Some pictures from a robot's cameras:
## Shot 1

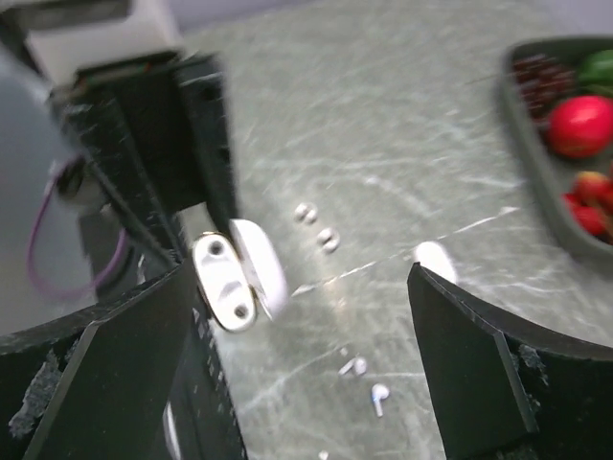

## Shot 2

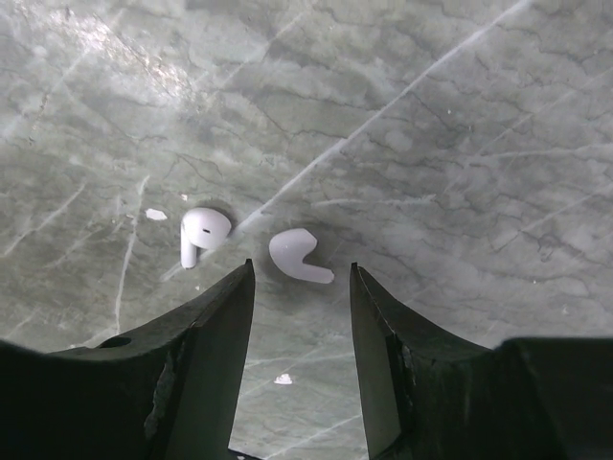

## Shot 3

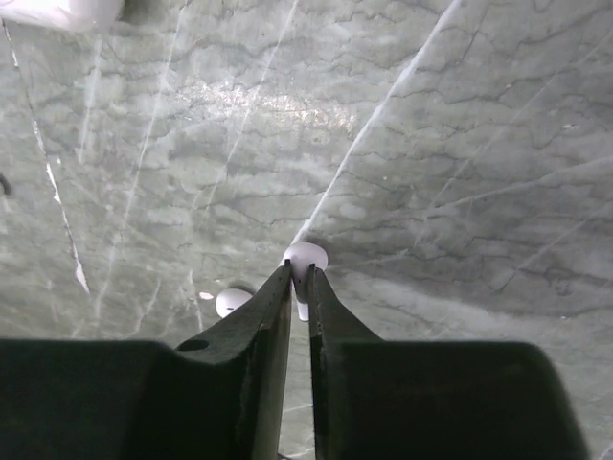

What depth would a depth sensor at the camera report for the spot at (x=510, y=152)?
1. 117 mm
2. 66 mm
1. 117 mm
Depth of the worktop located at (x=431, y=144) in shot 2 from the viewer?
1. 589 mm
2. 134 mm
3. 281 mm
2. 134 mm
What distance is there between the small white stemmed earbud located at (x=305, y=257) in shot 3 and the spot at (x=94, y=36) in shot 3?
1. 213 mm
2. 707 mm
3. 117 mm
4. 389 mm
3. 117 mm
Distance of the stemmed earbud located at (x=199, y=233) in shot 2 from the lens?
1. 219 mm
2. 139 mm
2. 139 mm
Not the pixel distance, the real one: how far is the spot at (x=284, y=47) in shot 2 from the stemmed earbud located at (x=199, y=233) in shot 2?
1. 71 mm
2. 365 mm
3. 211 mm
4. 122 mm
1. 71 mm
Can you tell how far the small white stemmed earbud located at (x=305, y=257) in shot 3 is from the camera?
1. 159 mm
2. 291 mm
1. 159 mm
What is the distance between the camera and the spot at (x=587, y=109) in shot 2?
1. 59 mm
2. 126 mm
2. 126 mm
